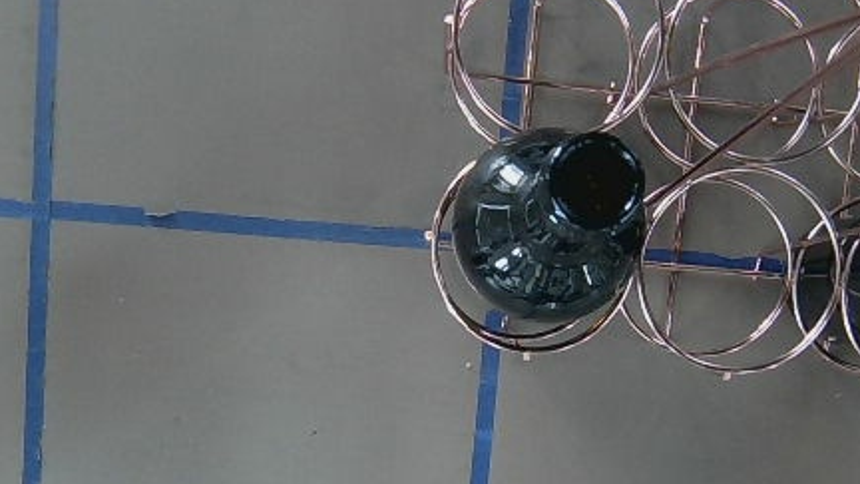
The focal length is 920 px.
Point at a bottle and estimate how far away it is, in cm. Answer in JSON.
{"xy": [550, 212], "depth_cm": 24.4}
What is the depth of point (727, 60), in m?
0.482
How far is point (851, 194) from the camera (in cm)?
49.8
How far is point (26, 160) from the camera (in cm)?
48.4
